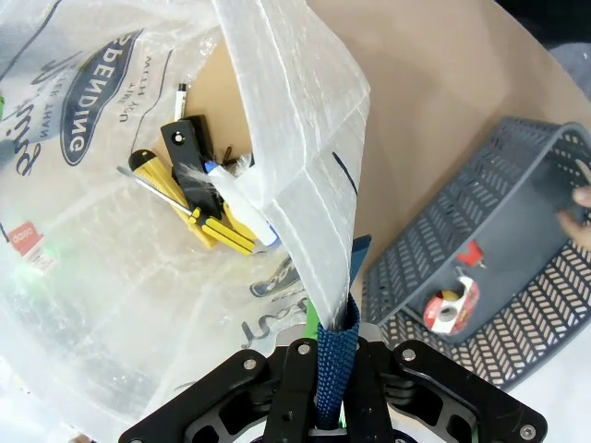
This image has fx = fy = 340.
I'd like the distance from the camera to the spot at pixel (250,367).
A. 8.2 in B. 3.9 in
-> B
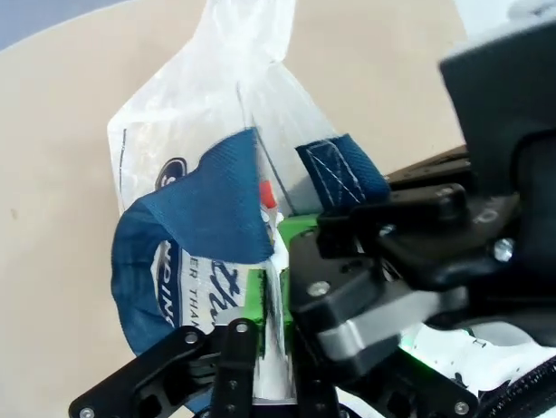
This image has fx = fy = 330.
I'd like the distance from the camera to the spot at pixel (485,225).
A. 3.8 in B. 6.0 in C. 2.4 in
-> C
